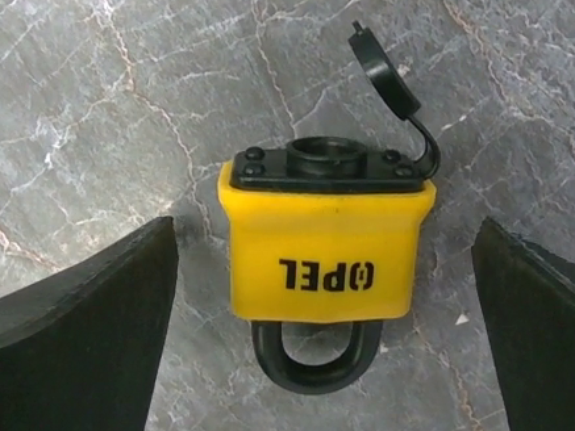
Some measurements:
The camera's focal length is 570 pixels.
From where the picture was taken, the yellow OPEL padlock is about 128 millimeters away.
